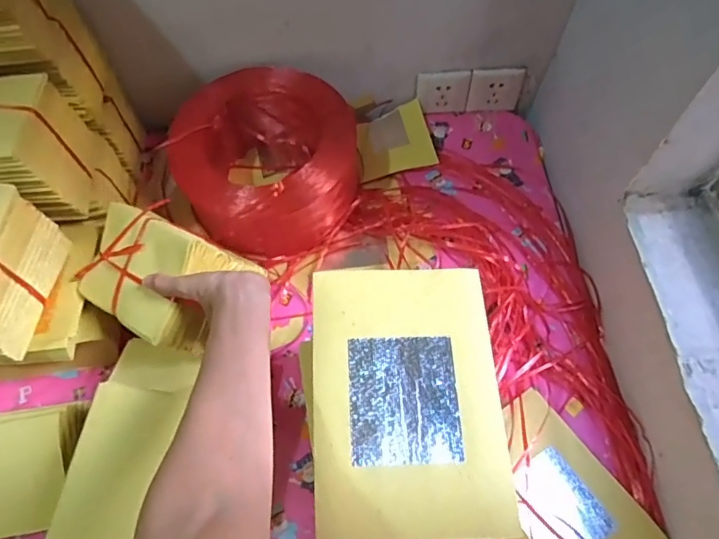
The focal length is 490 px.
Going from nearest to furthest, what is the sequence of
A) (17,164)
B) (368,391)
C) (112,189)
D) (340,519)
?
(340,519), (368,391), (17,164), (112,189)

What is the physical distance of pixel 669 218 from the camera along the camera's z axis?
61.0cm

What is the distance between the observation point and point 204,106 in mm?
704

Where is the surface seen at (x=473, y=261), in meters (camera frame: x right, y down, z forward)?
(0.168, -0.011, 0.728)

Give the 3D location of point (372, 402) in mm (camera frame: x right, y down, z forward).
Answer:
(12, 114, 423)

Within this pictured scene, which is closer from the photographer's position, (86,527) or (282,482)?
(86,527)

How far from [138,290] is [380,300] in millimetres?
269

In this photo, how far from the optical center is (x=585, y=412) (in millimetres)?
622

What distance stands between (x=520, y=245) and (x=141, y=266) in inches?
20.51

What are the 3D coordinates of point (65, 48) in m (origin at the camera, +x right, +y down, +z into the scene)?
(-0.373, -0.280, 0.624)

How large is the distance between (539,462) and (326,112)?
0.534 m

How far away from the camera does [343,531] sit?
1.255 ft

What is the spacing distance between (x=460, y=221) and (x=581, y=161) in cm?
18.7

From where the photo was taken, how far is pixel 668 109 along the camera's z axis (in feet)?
1.719

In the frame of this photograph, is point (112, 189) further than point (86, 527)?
Yes

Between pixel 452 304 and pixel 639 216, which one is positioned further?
pixel 639 216

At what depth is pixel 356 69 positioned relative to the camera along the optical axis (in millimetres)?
825

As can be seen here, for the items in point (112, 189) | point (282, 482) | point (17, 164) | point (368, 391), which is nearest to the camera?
point (368, 391)

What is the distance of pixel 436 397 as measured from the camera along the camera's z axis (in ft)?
1.391

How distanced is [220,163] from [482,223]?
42.3 centimetres

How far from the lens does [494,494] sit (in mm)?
388

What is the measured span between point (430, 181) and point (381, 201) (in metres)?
0.099

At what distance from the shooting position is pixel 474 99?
2.777 feet
